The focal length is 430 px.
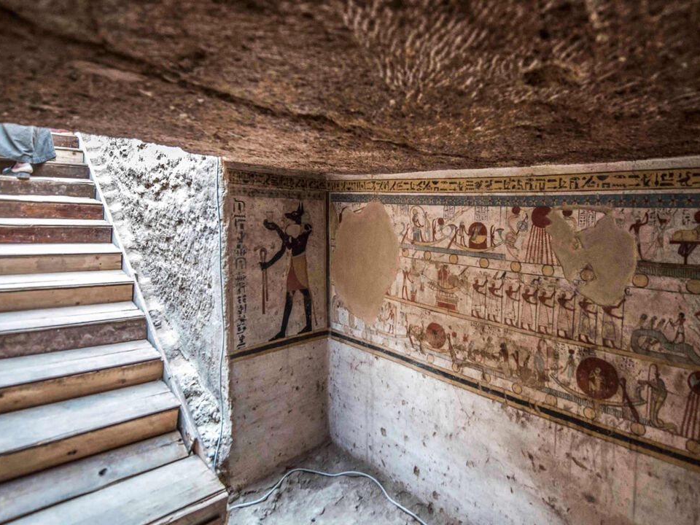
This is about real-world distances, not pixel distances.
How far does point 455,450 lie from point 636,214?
179 centimetres

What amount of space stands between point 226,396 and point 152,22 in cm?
273

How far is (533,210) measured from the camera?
7.33 ft

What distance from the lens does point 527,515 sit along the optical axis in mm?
2332

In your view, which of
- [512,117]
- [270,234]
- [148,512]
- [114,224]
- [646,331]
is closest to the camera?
[512,117]

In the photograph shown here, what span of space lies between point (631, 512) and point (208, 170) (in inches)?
123

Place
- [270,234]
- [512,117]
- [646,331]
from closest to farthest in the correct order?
[512,117] → [646,331] → [270,234]

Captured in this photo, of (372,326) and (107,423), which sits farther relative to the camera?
(372,326)

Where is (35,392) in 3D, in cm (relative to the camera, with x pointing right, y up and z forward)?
(-186, -78, 279)

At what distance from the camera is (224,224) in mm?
2975

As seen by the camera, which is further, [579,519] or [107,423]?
[107,423]

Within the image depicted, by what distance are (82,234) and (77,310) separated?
3.07ft

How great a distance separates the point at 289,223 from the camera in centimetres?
334

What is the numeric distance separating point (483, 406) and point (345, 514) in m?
1.24

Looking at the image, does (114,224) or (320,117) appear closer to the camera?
(320,117)

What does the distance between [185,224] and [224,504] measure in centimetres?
192

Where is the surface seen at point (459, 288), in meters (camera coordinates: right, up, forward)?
(0.68, -0.16, 2.65)

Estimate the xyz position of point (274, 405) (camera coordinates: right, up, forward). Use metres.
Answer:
(-0.56, -1.08, 3.38)

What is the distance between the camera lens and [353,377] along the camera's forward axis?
3472 mm

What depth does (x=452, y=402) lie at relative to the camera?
2737 mm

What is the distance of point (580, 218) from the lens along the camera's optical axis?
6.70ft

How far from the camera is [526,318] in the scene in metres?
2.29

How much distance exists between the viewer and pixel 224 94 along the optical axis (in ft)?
3.91
